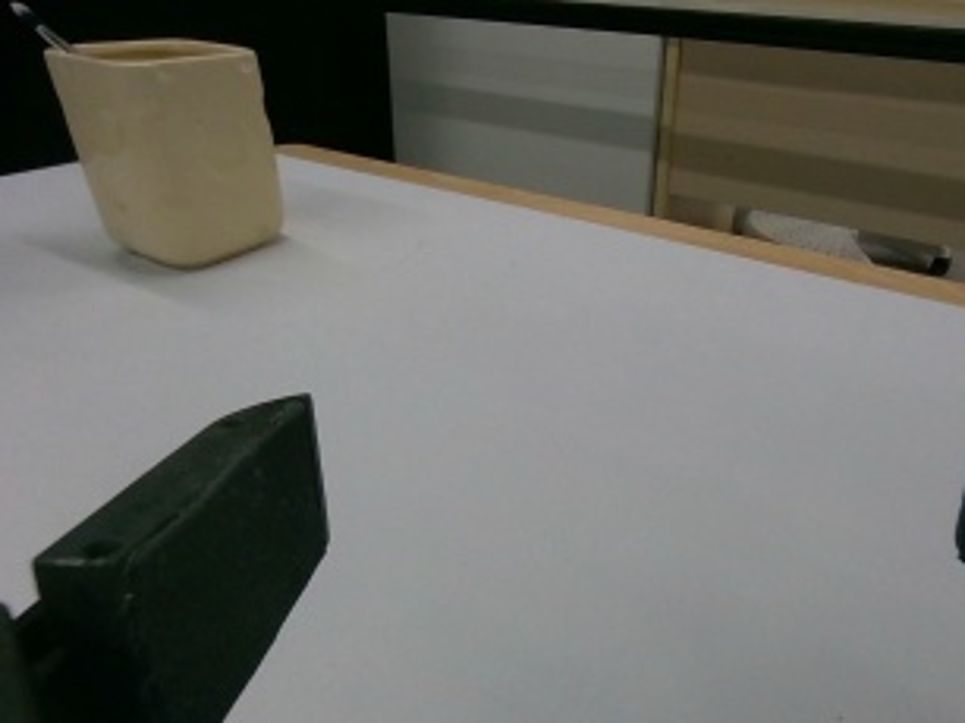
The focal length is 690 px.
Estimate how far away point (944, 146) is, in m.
1.264
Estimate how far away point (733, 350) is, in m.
0.327
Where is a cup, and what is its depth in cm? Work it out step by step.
Position in the image: (158, 95)
Opposite edges: (83, 166), (268, 129)
Span in pixels = √((268 - 83)² + (166 - 129)²) = 189 px
Actual span ≈ 10.1 cm
Distance from the camera = focal length · actual span / span in pixels = 690 · 10.1 / 189 = 36.9 cm
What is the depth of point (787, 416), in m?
0.281
